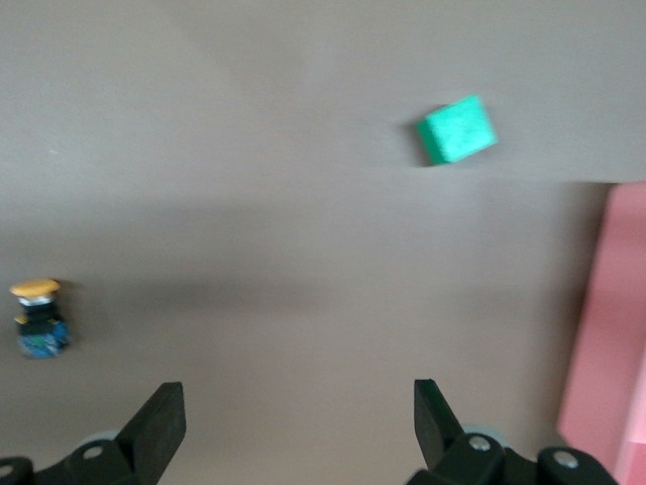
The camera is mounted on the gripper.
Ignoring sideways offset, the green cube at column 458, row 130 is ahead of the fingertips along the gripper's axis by 0.209 meters.
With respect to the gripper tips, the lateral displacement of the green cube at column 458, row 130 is 0.135 meters right.
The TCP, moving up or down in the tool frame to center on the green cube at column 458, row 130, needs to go 0.140 meters up.
